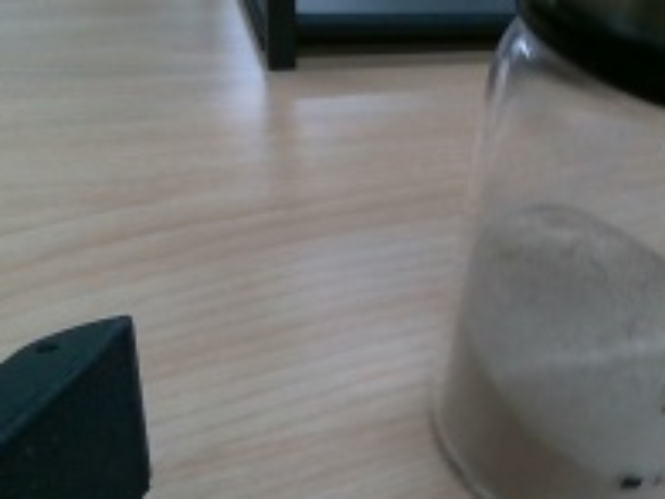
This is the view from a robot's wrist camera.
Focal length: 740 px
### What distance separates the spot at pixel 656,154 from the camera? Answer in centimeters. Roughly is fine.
Estimated at 9 cm.

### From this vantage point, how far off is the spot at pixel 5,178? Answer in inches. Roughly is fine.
Close to 9 in.

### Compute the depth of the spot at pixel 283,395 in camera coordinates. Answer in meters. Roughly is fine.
Looks like 0.16 m.

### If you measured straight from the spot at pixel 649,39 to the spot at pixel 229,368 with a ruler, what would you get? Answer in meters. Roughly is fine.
Approximately 0.11 m.

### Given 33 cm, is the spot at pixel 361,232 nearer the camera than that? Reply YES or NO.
YES.

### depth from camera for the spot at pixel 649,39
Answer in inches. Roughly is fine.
Maybe 3 in.

